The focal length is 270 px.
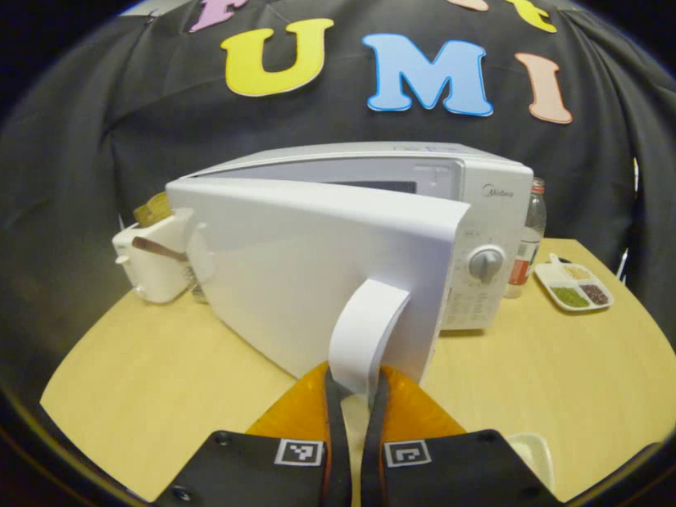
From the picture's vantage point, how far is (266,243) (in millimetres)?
168

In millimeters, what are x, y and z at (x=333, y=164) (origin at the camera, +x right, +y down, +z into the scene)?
(-5, -103, 251)

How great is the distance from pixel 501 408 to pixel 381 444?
11.06 inches

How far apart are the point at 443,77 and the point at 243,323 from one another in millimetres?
864

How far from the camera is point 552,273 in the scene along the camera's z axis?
41.5 cm

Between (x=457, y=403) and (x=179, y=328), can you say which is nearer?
(x=457, y=403)

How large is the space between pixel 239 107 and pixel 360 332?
33.05 inches

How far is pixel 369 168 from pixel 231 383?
14.23 inches

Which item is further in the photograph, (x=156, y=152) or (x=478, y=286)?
(x=156, y=152)

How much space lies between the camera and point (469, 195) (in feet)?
0.757

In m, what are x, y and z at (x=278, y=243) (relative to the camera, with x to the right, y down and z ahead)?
(-0.037, -0.007, 0.159)

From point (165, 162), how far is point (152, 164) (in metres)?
0.060

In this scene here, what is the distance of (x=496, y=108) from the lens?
0.576m

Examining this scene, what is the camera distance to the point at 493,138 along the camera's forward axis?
2.060 ft

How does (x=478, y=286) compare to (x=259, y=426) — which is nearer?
(x=259, y=426)

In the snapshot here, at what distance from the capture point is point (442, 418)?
7.8cm

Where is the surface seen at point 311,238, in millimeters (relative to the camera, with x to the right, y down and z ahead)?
(-14, -9, 137)

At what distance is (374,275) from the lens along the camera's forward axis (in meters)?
0.121

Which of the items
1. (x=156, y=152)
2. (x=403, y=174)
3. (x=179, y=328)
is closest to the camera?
(x=403, y=174)

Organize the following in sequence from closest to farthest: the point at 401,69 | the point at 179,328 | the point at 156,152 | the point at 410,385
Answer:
the point at 410,385 → the point at 179,328 → the point at 401,69 → the point at 156,152

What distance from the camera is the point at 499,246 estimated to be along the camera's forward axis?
254mm

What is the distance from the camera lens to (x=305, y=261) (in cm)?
14.9

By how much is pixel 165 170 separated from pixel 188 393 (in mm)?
817
